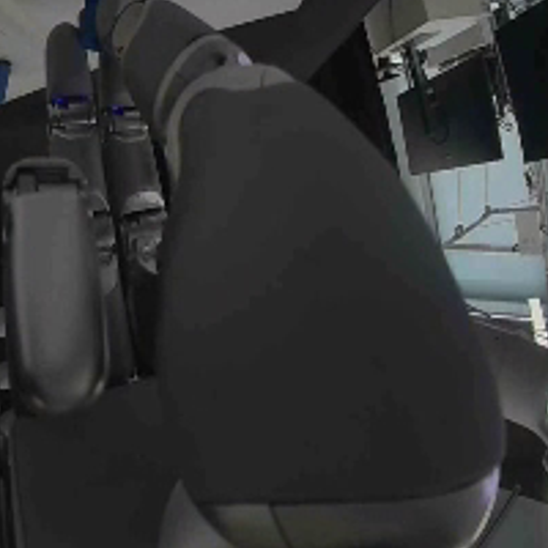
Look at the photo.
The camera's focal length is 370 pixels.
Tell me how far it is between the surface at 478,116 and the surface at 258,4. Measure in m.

1.5 m

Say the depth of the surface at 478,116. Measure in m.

1.4 m

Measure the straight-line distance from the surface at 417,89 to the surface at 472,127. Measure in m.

0.3 m

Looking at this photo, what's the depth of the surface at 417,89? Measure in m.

1.5 m

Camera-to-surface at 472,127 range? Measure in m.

1.4 m

